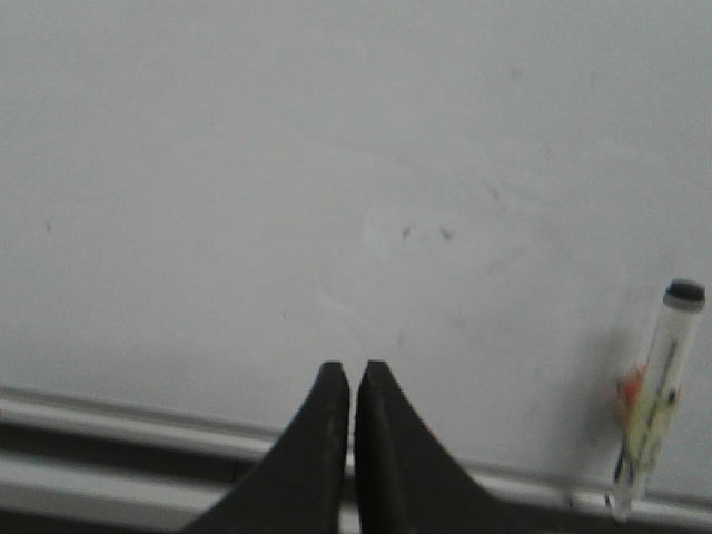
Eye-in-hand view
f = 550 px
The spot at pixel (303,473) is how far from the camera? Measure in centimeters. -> roughly 7.3 centimetres
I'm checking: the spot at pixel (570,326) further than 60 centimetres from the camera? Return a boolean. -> false
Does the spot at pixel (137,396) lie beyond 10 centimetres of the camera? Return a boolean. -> true
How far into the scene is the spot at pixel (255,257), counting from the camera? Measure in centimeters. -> roughly 23.8 centimetres
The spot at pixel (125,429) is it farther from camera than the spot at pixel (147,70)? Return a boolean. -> true
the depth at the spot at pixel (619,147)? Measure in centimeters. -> roughly 22.8 centimetres
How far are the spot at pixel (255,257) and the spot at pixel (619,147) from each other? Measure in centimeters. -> roughly 15.9 centimetres
